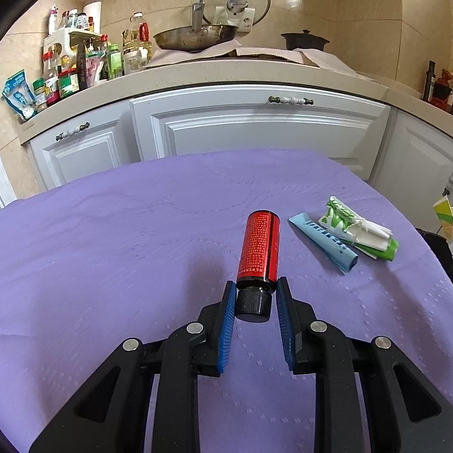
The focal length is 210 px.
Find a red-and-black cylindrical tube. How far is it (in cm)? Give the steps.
Position in the image: (257, 271)
Edge pixels: (239, 263), (277, 268)
Size in pixels = sqrt((277 - 239)^2 + (268 - 263)^2) = 38 px
True size ≈ 2.2 cm
Depth = focal length * true size / size in pixels = 210 * 2.2 / 38 = 12.2 cm
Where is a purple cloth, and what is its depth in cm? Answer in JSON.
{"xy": [91, 263], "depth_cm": 17.0}
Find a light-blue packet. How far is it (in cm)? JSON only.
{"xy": [344, 258], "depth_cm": 17.1}
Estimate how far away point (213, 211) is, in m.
0.23
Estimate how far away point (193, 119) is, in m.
0.45
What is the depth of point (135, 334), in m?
0.13
